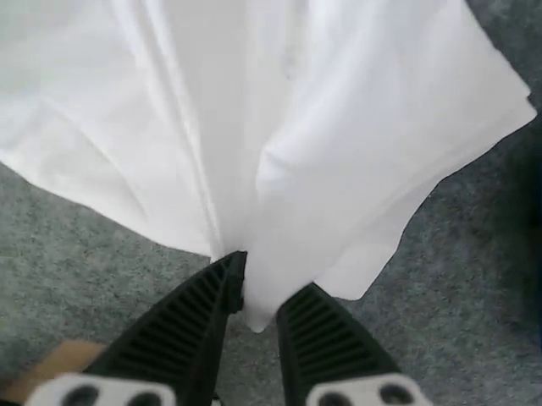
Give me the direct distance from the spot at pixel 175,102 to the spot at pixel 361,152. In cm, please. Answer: approximately 7.1 cm
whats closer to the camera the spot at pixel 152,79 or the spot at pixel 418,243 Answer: the spot at pixel 152,79
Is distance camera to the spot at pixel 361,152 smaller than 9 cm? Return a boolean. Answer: false
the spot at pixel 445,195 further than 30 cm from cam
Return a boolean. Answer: false
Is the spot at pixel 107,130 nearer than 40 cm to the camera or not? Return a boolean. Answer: true
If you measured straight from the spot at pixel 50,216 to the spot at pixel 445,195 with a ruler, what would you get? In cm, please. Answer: approximately 17.2 cm
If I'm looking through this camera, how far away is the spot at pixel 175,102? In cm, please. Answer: approximately 14.0 cm
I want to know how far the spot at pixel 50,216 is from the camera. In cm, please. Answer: approximately 16.8 cm
